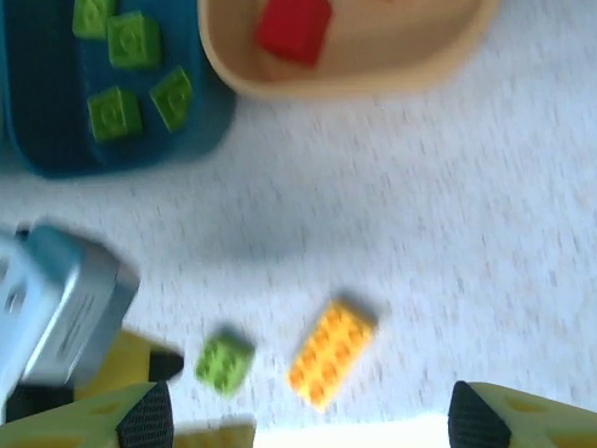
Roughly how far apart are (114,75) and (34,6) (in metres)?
0.074

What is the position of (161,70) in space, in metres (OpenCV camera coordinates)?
(-0.104, -0.116, 0.362)

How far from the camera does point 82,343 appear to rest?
0.148 metres

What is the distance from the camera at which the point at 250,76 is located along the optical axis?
29.4 cm

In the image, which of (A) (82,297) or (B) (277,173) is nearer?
(A) (82,297)

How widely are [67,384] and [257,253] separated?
195mm

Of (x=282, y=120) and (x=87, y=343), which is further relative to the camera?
(x=282, y=120)

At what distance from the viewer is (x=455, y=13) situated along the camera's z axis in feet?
0.920

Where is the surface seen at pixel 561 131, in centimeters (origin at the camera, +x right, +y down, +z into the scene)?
(14.8, -5.2, 26.4)

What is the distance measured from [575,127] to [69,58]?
0.370m

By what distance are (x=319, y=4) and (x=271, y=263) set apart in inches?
6.73

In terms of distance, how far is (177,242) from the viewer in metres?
0.364

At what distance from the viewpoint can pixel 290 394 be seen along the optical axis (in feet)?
1.081

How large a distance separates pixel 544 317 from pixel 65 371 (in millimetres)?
246

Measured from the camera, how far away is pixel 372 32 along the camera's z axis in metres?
0.301

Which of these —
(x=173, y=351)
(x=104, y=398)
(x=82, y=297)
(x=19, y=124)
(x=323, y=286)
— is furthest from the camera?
(x=19, y=124)

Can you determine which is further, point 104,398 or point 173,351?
point 173,351

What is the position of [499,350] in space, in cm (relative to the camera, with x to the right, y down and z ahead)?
(11.9, 7.5, 27.8)

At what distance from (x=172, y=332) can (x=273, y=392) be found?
0.305ft

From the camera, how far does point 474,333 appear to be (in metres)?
0.283

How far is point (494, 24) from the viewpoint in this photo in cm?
27.7

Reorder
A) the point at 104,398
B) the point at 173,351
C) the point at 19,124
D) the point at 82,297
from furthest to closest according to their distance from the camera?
the point at 19,124 → the point at 173,351 → the point at 82,297 → the point at 104,398

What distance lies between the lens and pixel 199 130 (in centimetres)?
29.5
